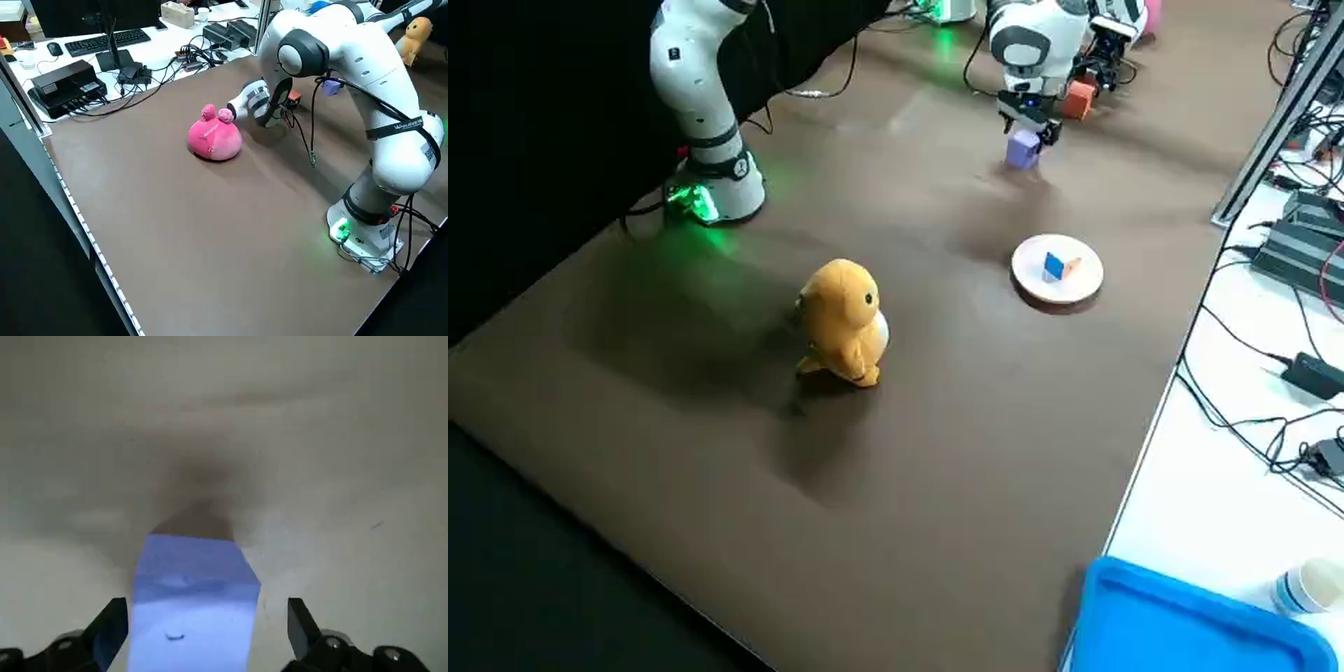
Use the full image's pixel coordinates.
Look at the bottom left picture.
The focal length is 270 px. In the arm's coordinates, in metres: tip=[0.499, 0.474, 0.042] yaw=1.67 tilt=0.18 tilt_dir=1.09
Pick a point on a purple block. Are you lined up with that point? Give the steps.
Purple block: pixel (194, 591)
Spot straight below the gripper: (210, 600)
Offset right in the image ~ -0.009 m
Offset up in the image ~ 0.022 m
Image right, in the arm's axes = (cos(yaw), sin(yaw)) = (cos(1.67), sin(1.67)) = (-0.099, 0.995)
Image up, in the arm's axes = (-sin(yaw), cos(yaw)) = (-0.995, -0.099)
Move = offset right * image right + offset up * image up = -0.009 * (-0.099, 0.995) + 0.022 * (-0.995, -0.099) = (-0.021, -0.011) m
Goal = tip + move = (0.499, 0.474) + (-0.021, -0.011) = (0.478, 0.463) m
Distance to move = sqrt((-0.021)**2 + (-0.011)**2) = 0.024 m
Lined up (within 0.02 m)? 0.024 >= 0.02, so no
